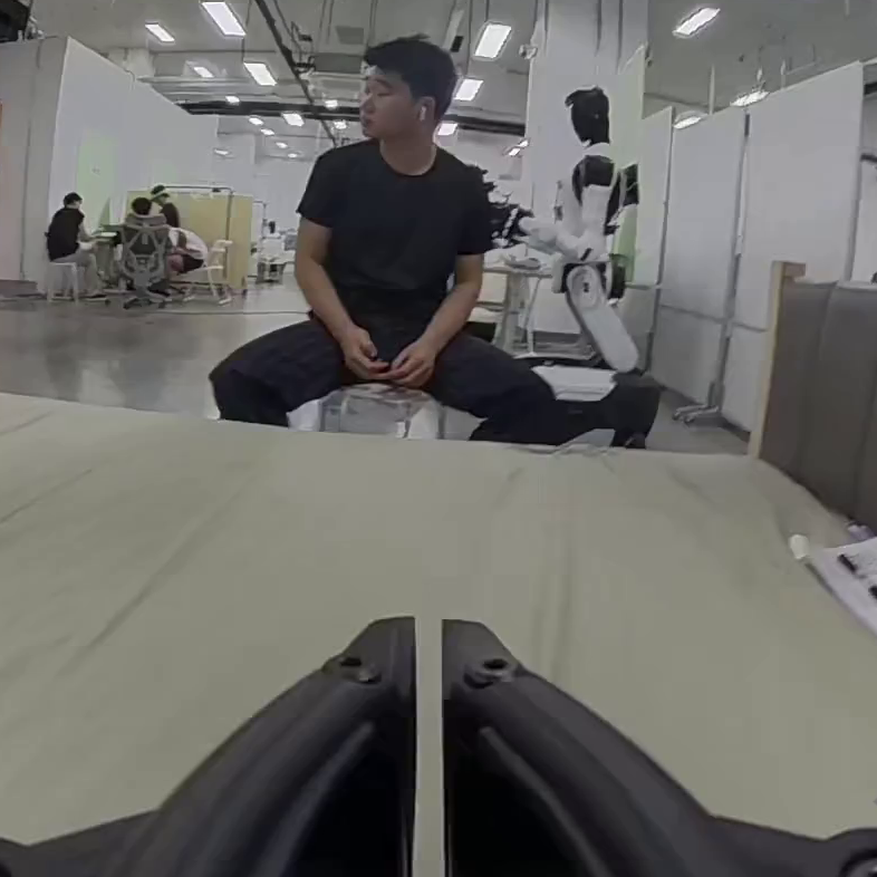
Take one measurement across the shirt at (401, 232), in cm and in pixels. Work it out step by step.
Actual span ~ 40.6 cm
Opposite edges: (330, 232), (490, 232)
Span in pixels = 490 - 330 = 160 px
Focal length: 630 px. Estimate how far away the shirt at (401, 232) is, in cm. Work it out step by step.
Depth = focal length * actual span / span in pixels = 630 * 40.6 / 160 = 159.9 cm
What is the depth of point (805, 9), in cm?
583.4
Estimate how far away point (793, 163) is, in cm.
261.1
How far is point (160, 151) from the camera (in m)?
7.127
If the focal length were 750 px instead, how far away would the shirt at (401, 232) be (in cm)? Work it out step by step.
Depth = focal length * actual span / span in pixels = 750 * 40.6 / 160 = 190.3 cm
